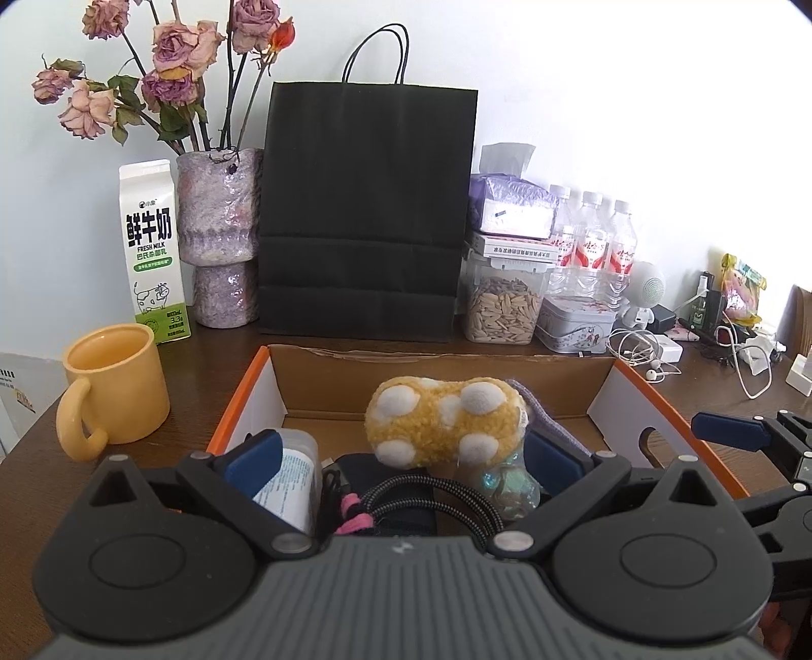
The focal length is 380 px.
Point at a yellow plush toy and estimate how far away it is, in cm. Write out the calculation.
Location: (418, 422)
Edges: (365, 422), (527, 422)
Size in the image = 527 - 365 = 162 px
Actual size: about 9.9 cm
Depth = focal length * actual size / size in the image = 380 * 9.9 / 162 = 23.2 cm
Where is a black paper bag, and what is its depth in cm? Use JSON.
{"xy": [368, 170], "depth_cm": 41.6}
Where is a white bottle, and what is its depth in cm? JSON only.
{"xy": [590, 243], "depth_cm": 52.7}
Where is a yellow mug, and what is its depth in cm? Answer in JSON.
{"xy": [116, 390], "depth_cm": 23.8}
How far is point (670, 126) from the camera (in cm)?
48.4
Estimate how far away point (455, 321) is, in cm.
54.5
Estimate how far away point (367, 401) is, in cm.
32.6
